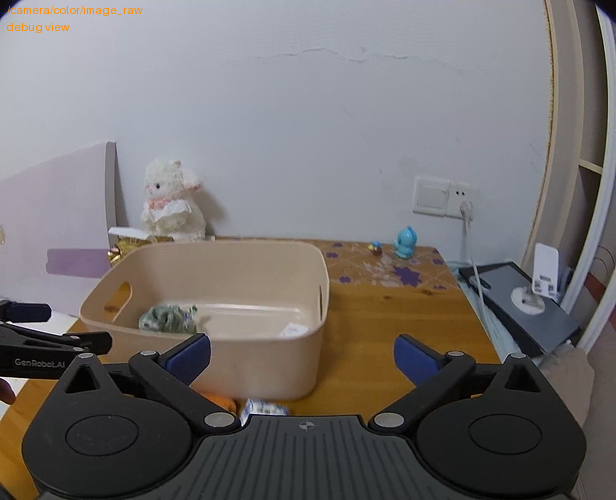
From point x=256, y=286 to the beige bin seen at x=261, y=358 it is 208 mm.
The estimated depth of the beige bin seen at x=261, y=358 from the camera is 261 mm.
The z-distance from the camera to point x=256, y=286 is 457 mm.
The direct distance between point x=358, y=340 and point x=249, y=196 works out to 453 mm.
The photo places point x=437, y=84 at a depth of 510 mm.
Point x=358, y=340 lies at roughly 417 mm from the camera.
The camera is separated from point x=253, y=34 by 480 mm.
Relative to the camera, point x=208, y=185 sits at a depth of 676 mm.
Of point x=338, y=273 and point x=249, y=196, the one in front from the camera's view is point x=338, y=273.
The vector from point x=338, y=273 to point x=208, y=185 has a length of 396 mm.
